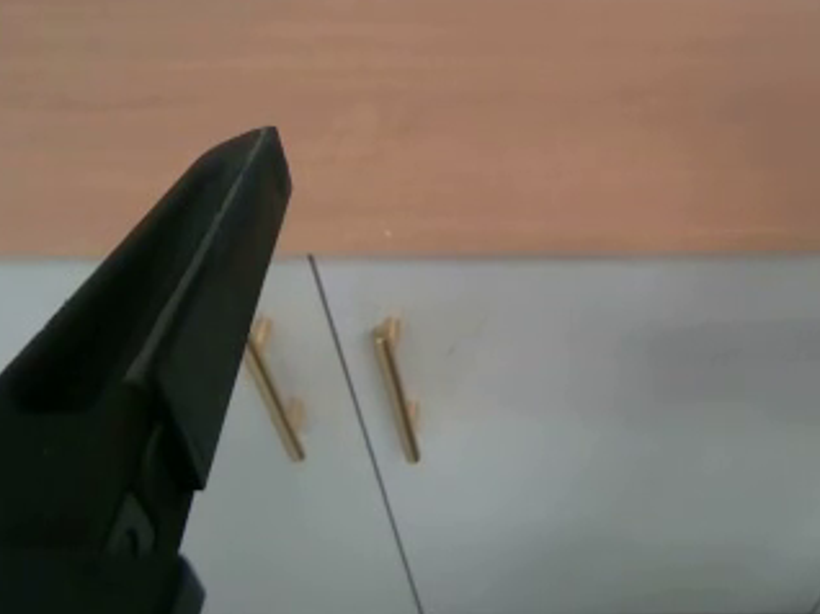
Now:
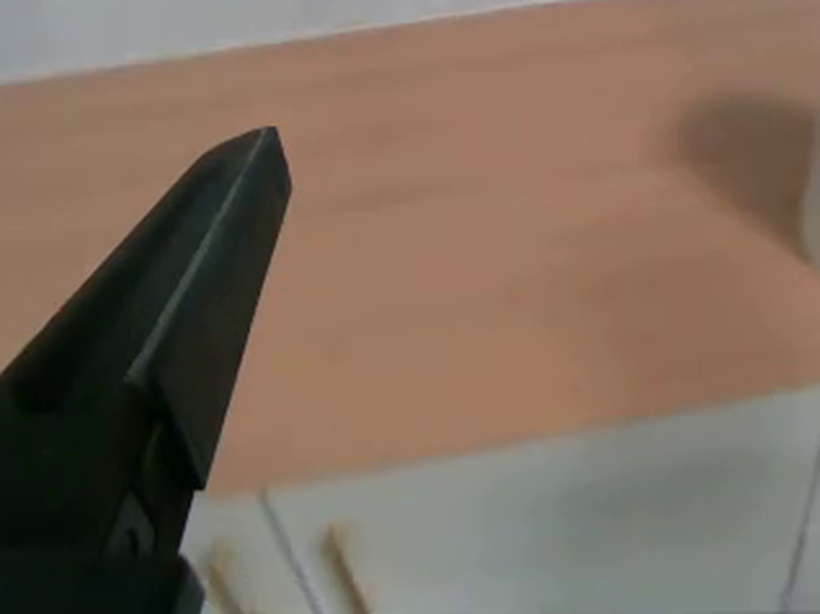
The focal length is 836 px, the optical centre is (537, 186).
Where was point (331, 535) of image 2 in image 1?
[384, 331]
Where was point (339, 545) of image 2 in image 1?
[391, 343]
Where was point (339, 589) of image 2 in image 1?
[386, 392]
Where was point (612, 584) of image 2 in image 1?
[683, 455]
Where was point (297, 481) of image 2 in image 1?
[352, 248]
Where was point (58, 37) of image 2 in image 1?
out of view
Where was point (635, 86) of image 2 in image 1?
out of view
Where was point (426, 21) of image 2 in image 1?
out of view
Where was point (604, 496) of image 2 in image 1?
[699, 347]
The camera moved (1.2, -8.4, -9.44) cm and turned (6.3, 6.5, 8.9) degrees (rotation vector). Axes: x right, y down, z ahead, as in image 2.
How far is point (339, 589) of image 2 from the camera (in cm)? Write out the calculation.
In image 1: (386, 392)
Lens distortion: small
Corrected for the turn = (386, 392) rotated by (-6.3, -6.5, -8.9) degrees = (322, 529)
Disparity in y = 529 - 589 = -60 px
Pixels from centre = 529 - 186 = 343 px
Depth = (focal length × move down - pixels from centre × move ahead) / disparity = (836 × (-8.4) - 343 × (-9.44)) / (-60) = (-7022.4 - (-3237.92)) / (-60) = -3784.48 / (-60) = 63.1 cm
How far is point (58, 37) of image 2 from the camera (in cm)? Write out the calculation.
In image 1: out of view, so can't triangulate
Depth ≈ 94.9 cm
